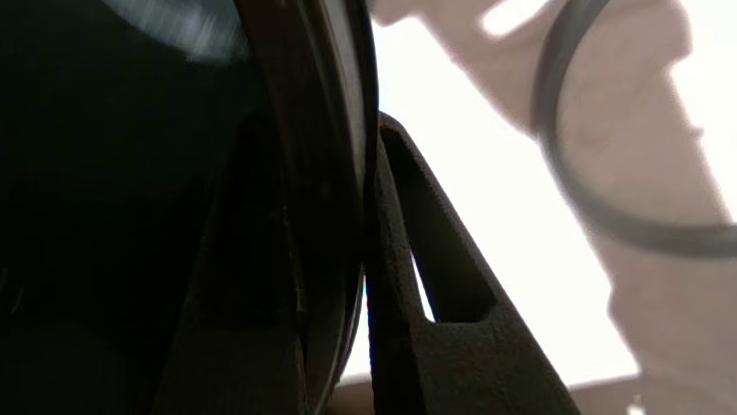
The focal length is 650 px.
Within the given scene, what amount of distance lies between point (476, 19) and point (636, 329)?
0.987ft

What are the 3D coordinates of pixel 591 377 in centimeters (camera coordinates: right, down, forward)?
(18.6, 14.3, 59.9)

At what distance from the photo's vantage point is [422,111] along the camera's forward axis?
1.473ft

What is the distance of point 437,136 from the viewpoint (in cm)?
46.1

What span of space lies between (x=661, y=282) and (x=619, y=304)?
1.39 inches

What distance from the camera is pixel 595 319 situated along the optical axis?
0.560 metres

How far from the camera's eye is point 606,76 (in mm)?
435

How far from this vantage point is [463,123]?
0.455m

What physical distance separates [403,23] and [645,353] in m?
0.354

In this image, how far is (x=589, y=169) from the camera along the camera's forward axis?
1.560 feet

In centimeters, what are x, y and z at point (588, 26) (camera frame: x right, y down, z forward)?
(13.4, -11.3, 41.5)

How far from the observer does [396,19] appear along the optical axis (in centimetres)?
41.2

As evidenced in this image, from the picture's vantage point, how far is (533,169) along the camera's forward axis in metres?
0.476

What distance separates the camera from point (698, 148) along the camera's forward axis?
0.467 m

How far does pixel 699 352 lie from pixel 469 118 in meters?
0.294

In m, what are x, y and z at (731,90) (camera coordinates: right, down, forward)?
(0.228, -0.076, 0.442)
